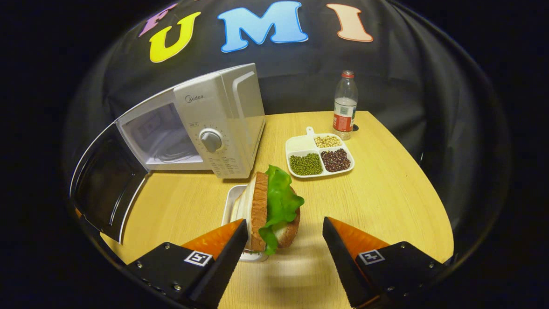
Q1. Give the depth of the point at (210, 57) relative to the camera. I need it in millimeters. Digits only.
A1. 432

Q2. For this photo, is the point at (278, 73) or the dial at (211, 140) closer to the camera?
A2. dial at (211, 140)

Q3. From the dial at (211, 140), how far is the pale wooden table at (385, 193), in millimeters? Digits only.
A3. 348

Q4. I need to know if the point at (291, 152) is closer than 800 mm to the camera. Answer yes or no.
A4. Yes

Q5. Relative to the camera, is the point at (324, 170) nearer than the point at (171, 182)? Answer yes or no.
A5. Yes

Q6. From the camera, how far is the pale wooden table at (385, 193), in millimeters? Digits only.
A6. 230

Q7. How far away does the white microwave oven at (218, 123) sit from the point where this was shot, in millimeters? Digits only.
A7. 215

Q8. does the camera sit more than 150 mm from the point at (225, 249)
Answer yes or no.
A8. No

